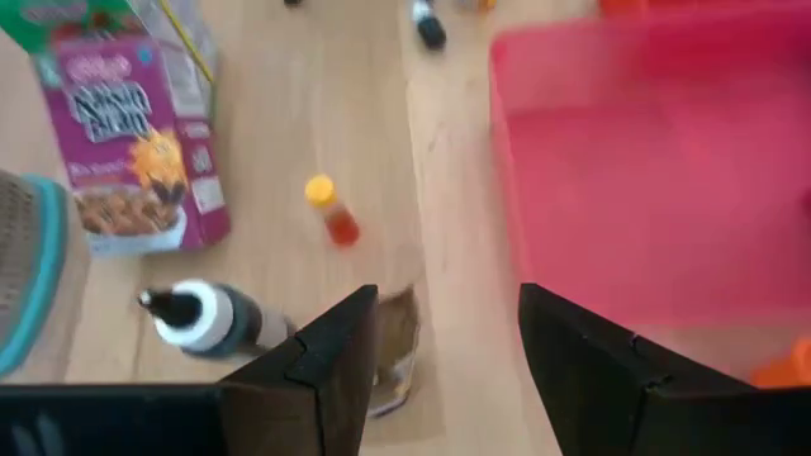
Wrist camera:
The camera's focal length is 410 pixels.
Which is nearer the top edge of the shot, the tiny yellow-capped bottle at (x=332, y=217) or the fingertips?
The tiny yellow-capped bottle at (x=332, y=217)
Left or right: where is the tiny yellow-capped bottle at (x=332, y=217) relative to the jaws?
Left
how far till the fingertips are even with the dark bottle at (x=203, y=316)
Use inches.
1.9 inches
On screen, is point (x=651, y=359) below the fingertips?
Yes
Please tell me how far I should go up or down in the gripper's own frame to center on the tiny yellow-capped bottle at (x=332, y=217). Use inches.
0.9 inches down
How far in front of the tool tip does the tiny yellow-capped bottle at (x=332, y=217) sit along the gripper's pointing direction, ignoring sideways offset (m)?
0.133 metres
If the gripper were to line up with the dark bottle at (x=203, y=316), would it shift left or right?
Left
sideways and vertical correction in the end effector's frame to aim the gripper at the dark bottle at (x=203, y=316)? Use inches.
3.7 inches left, 1.4 inches down
